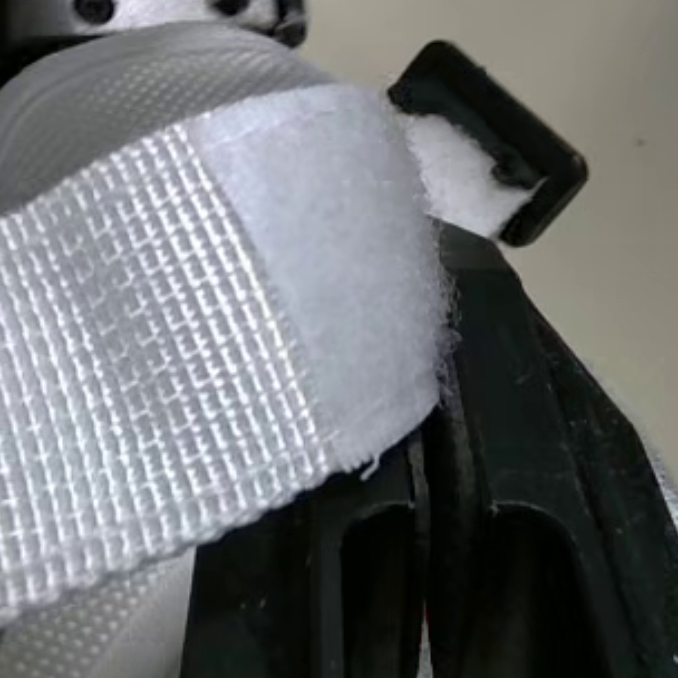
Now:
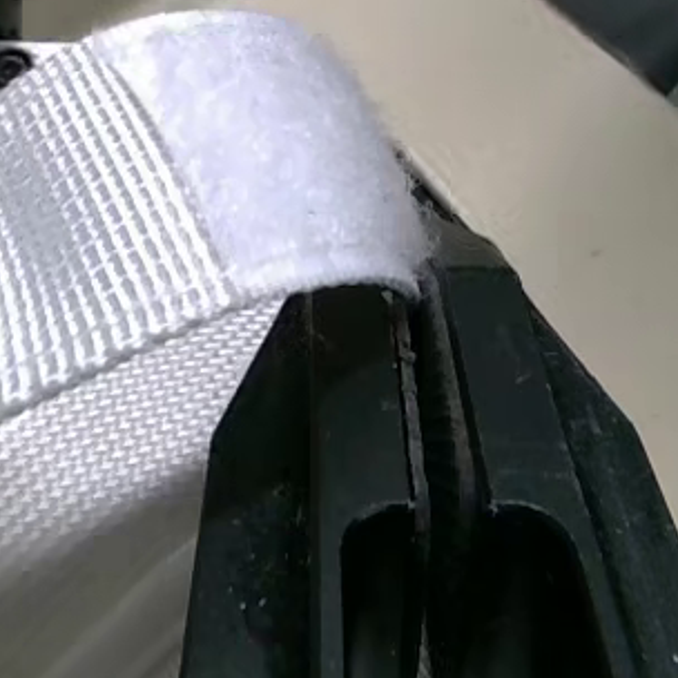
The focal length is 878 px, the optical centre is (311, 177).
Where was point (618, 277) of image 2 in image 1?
[646, 166]
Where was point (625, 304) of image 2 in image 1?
[653, 191]
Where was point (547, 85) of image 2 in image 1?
out of view
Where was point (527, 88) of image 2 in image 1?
out of view
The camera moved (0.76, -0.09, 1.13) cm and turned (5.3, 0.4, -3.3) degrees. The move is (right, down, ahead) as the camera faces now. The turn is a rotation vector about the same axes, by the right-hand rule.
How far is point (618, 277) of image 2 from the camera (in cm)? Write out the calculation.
Same point in image 1: (646, 166)
Lens distortion: small
Without the rotation = (646, 166) rotated by (-5.3, -0.4, 3.3) degrees = (638, 266)
Shift in x = 638 - 618 = 20 px
Pixels from centre = 638 - 311 = 327 px
Depth = (focal length * move right - pixels from centre * move ahead) / shift = (878 * 0.76 - 327 * 1.13) / 20 = (667.28 - 369.51) / 20 = 297.77 / 20 = 14.9 cm
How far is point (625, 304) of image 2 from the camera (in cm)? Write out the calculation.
Same point in image 1: (653, 191)
Lens distortion: small
Without the rotation = (653, 191) rotated by (-5.3, -0.4, 3.3) degrees = (645, 292)
Shift in x = 645 - 625 = 20 px
Pixels from centre = 645 - 311 = 334 px
Depth = (focal length * move right - pixels from centre * move ahead) / shift = (878 * 0.76 - 334 * 1.13) / 20 = (667.28 - 377.42) / 20 = 289.86 / 20 = 14.5 cm
